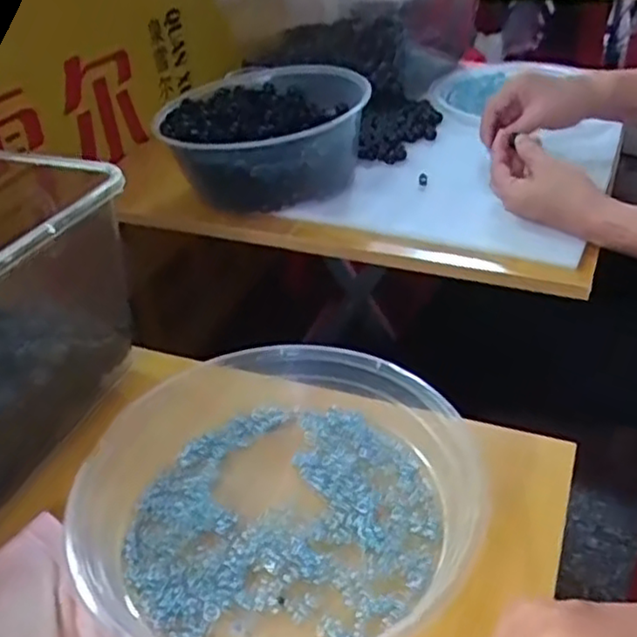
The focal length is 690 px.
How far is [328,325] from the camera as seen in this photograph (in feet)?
3.943

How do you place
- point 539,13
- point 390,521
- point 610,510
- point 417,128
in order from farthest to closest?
point 539,13 → point 610,510 → point 417,128 → point 390,521

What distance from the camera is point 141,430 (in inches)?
15.92

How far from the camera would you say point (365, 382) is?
1.362ft

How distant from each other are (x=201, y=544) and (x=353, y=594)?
83 millimetres

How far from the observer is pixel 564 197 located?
0.632m

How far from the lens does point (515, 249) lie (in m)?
0.652

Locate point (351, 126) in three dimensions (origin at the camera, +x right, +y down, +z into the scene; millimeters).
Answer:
(35, -203, 736)

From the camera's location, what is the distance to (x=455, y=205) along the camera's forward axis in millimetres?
711

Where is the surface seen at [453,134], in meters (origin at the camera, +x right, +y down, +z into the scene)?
(0.165, -0.224, 0.845)

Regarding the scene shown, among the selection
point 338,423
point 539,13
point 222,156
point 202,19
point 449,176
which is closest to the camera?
point 338,423

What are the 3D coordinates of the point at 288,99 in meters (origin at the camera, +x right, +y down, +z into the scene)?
(-0.036, -0.262, 0.828)

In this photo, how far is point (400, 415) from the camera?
1.330ft

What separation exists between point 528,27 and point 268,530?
259.4 cm

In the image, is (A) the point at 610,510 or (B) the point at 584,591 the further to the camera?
(A) the point at 610,510

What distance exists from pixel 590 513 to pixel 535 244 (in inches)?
20.64

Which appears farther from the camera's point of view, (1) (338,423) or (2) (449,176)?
(2) (449,176)

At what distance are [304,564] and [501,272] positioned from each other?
37.8 centimetres

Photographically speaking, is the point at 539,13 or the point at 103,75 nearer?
the point at 103,75

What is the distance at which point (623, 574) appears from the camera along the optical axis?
91.1cm

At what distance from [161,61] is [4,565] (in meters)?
0.750

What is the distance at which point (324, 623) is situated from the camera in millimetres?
314

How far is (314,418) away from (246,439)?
43 mm
